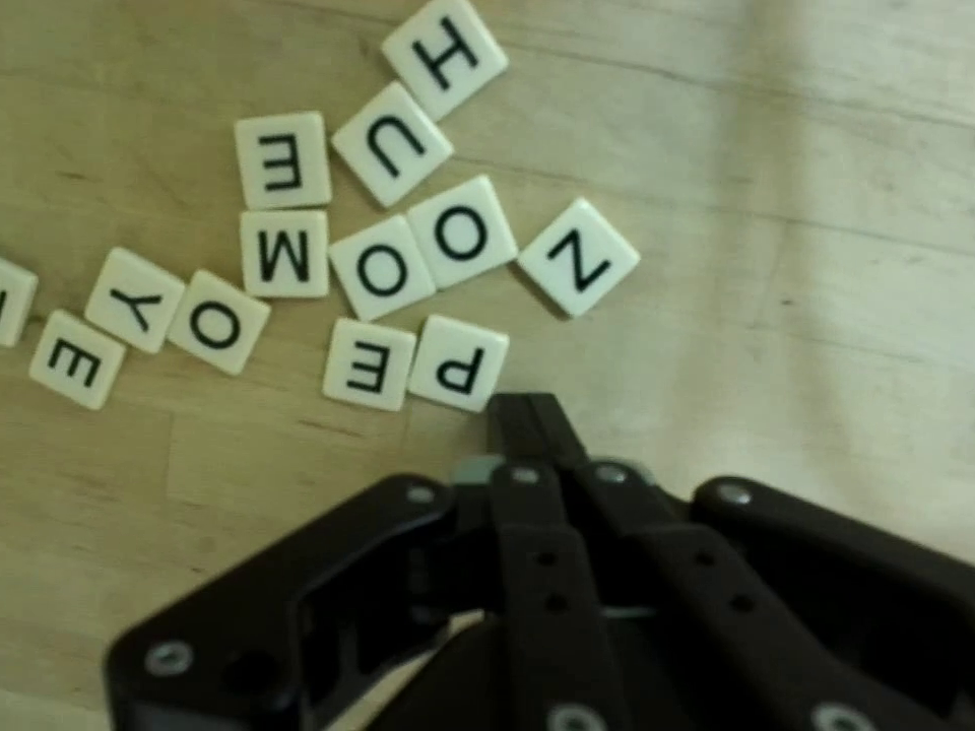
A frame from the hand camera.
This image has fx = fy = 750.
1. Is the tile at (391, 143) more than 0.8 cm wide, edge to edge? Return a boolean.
true
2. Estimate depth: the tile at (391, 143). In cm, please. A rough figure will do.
15 cm
